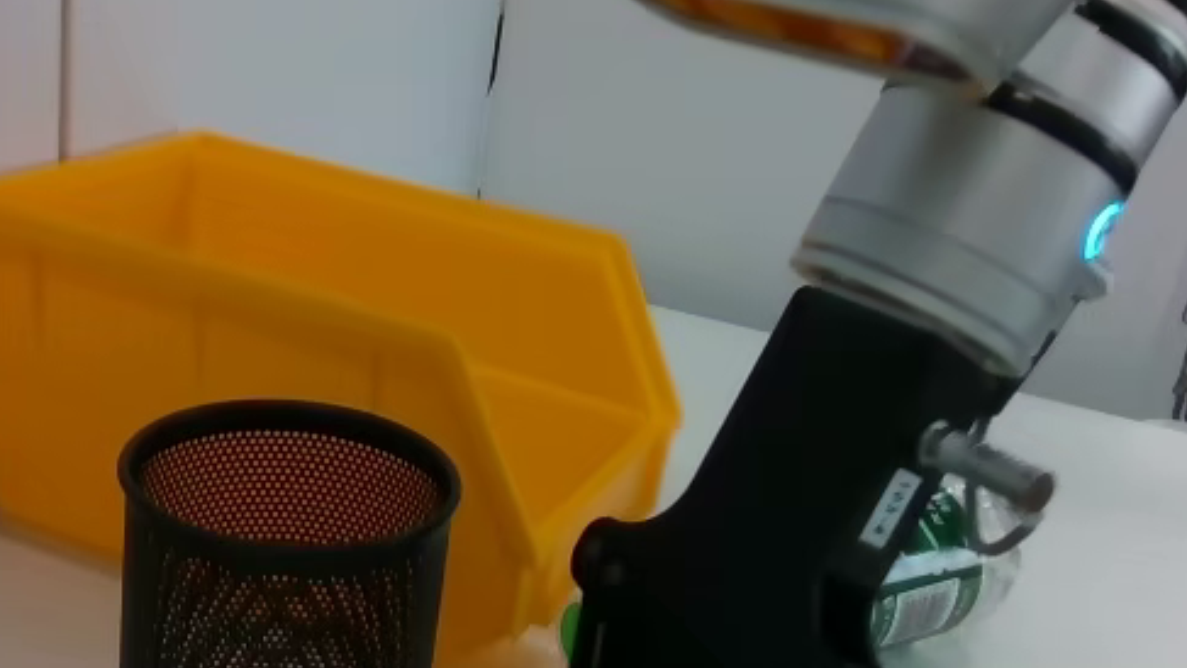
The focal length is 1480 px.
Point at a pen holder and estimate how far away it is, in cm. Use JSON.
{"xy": [286, 522], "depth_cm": 40.4}
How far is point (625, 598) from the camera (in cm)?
31.7
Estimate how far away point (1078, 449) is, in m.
0.732
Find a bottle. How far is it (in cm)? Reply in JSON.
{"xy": [942, 583], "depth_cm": 49.5}
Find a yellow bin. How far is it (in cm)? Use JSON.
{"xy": [184, 271], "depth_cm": 44.0}
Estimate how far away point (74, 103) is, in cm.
51.7
